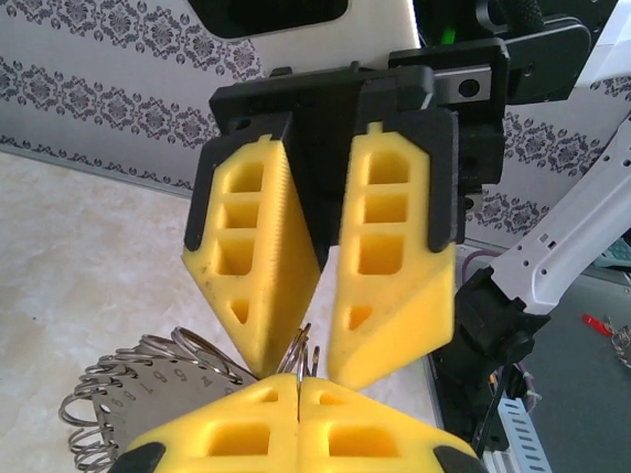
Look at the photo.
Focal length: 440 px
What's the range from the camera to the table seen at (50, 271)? That's 0.484 meters.
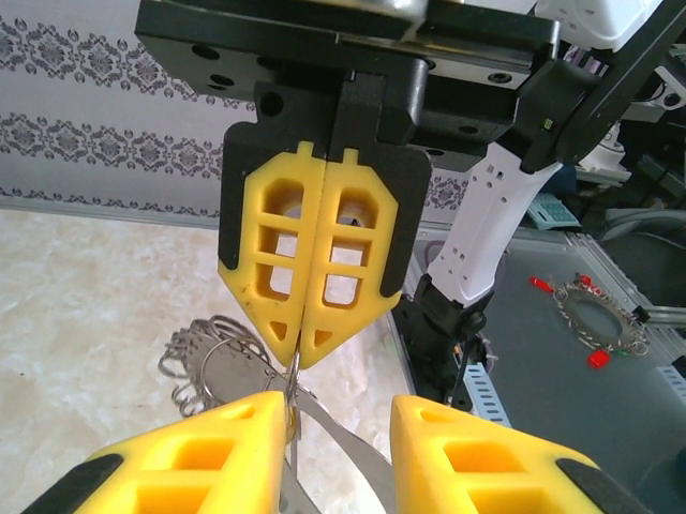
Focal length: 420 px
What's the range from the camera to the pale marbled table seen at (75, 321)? That's 0.506 meters.
